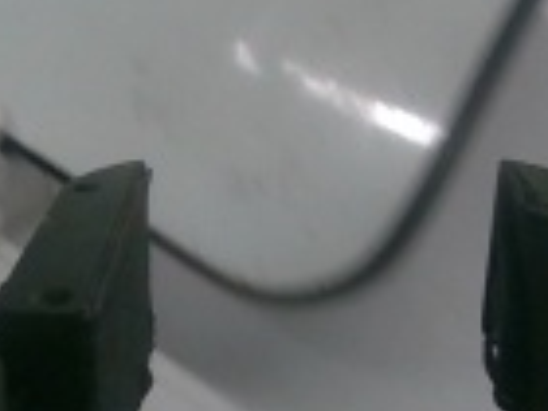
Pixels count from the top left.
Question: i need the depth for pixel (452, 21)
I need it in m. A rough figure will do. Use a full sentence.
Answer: Pixel (452, 21) has a depth from the camera of 0.17 meters.

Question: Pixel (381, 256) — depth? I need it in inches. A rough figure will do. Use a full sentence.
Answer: Relative to the camera, pixel (381, 256) sits at a depth of 7 inches.

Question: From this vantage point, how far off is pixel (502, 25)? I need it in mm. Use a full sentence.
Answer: Pixel (502, 25) is at a depth of 169 millimeters.

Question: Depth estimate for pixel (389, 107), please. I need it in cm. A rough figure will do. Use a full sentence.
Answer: From the viewpoint of this photo, pixel (389, 107) is 18 centimeters away.

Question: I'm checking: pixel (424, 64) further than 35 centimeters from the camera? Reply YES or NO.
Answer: NO

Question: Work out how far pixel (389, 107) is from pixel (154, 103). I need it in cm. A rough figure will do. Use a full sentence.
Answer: As the crow flies, pixel (389, 107) to pixel (154, 103) is 6 centimeters.

